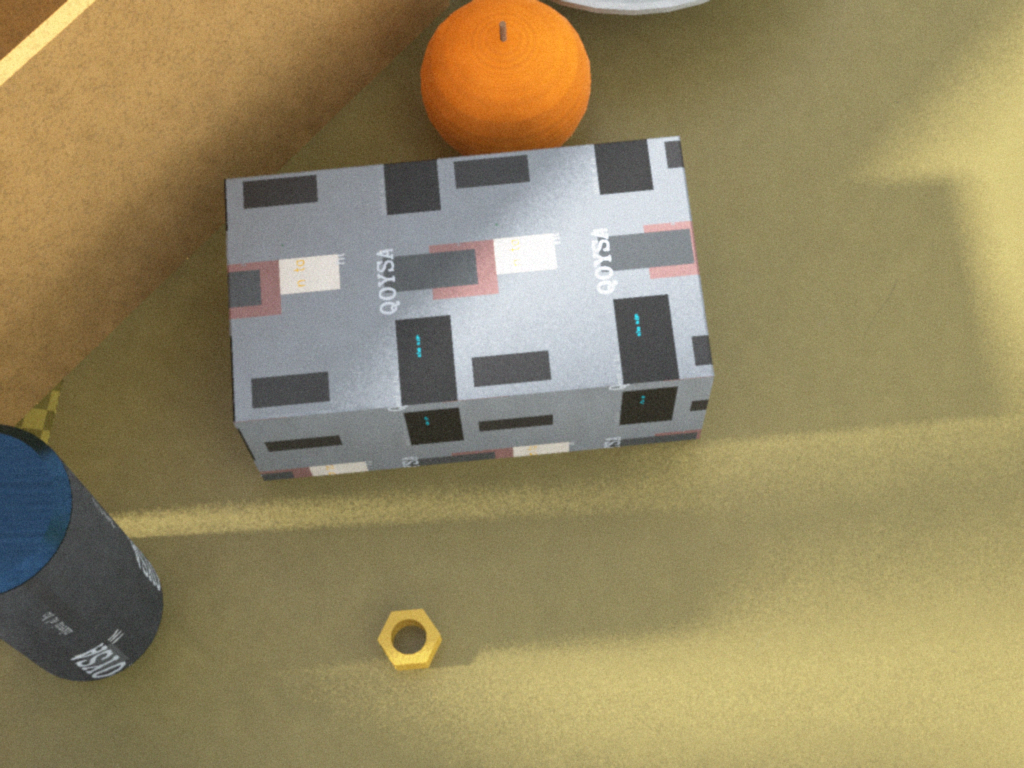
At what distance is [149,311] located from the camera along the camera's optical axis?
0.670 meters

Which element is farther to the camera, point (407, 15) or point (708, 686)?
point (407, 15)

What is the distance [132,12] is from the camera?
0.540m

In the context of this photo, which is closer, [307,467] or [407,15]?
[307,467]

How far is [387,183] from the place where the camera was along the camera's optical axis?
0.612 metres

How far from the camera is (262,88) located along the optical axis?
636mm

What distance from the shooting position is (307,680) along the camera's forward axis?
2.029ft

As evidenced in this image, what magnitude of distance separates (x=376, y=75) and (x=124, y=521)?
0.206 m

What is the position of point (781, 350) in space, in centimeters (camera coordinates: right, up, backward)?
(10.2, 1.3, -65.8)

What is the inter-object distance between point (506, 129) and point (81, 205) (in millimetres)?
158

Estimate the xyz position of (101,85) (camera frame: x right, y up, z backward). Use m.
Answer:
(-0.131, 0.095, -0.552)

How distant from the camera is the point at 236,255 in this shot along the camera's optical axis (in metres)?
0.603

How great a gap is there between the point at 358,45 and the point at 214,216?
0.285 feet

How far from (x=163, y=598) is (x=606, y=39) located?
28.4 centimetres

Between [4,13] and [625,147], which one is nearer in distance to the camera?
[625,147]

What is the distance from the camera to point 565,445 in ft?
2.094

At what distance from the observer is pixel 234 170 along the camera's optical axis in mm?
661
